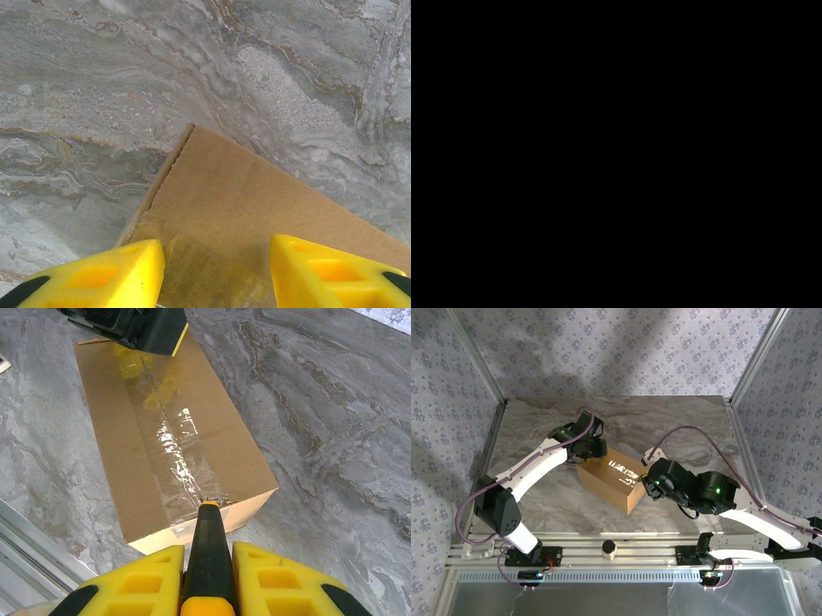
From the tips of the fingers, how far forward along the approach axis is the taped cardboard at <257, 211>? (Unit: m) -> 0.020
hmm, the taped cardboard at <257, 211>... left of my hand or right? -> right
